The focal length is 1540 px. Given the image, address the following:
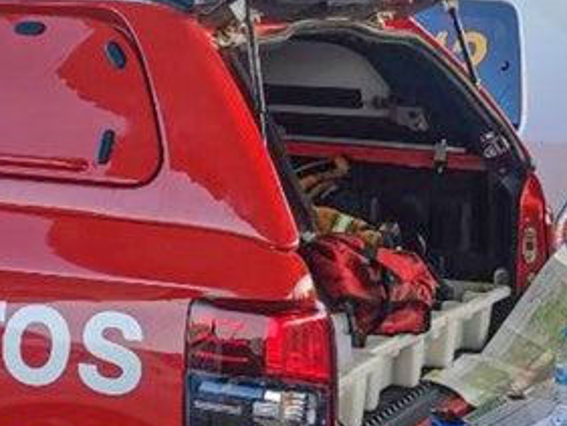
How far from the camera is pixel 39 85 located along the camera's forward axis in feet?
10.4

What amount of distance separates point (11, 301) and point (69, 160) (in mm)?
311

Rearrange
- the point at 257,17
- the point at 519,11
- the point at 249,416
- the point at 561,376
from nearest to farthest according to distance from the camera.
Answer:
the point at 249,416, the point at 257,17, the point at 561,376, the point at 519,11

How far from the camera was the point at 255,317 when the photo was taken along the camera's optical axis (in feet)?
9.50

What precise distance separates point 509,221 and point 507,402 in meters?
0.72

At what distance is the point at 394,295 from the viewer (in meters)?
3.68

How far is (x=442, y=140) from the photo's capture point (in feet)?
15.2

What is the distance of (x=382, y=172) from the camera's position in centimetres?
475

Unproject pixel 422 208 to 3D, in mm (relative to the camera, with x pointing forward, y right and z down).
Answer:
(4737, 430, -12)

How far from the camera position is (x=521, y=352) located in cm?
426

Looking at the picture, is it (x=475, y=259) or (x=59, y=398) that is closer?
(x=59, y=398)

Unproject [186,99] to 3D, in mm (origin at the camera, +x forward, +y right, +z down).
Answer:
(3063, -192, -225)

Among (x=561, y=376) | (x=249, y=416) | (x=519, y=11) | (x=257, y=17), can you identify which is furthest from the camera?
(x=519, y=11)

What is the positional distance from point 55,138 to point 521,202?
1.79 meters

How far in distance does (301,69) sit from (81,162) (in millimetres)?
1712

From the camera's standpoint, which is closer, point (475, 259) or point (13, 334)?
point (13, 334)

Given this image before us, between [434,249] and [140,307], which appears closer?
[140,307]

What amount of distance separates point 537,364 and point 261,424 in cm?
156

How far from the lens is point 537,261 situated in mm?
4502

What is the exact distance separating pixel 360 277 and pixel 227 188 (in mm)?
701

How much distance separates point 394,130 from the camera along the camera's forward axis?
4.70 metres

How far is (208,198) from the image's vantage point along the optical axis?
2998 mm

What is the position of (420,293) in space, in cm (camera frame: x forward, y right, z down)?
(378, 34, 20)
